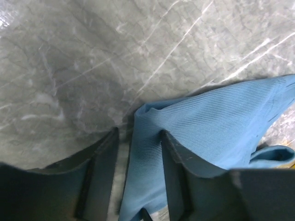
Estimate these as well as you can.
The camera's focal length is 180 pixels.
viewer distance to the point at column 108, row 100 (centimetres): 13.2
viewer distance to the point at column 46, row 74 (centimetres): 10.4
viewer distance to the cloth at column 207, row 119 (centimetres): 16.8
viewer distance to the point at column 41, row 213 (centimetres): 4.7
